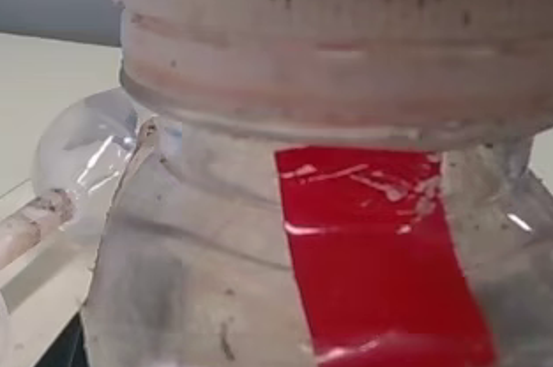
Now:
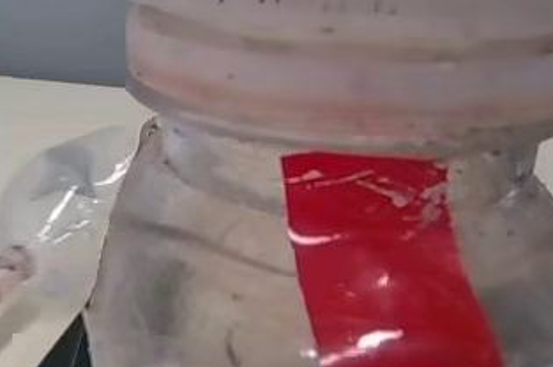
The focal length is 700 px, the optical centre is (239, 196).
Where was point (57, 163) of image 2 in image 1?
[96, 111]
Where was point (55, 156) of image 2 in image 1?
[94, 104]
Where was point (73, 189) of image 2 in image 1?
[110, 138]
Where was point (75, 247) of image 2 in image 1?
[112, 193]
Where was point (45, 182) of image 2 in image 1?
[85, 129]
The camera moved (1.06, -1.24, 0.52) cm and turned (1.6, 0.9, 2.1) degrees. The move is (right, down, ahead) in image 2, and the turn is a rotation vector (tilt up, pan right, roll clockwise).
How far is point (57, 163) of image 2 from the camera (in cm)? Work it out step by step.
In image 1: (96, 111)
Lens distortion: small
With the camera's turn undone = (96, 111) rotated by (-1.6, -0.9, -2.1) degrees = (82, 136)
Shift in y = 136 - 163 = -27 px
Pixels from centre = 136 - 196 = -60 px
Depth = (focal length · move down - pixels from centre · move ahead) / shift = (700 · (-1.24) - (-60) · 0.52) / (-27) = (-868 - (-31.2)) / (-27) = -836.8 / (-27) = 31.0 cm
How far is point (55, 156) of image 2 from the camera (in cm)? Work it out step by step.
In image 1: (94, 104)
Lens distortion: small
With the camera's turn undone = (94, 104) rotated by (-1.6, -0.9, -2.1) degrees = (80, 129)
Shift in y = 129 - 156 = -27 px
Pixels from centre = 129 - 196 = -67 px
Depth = (focal length · move down - pixels from centre · move ahead) / shift = (700 · (-1.24) - (-67) · 0.52) / (-27) = (-868 - (-34.84)) / (-27) = -833.16 / (-27) = 30.9 cm
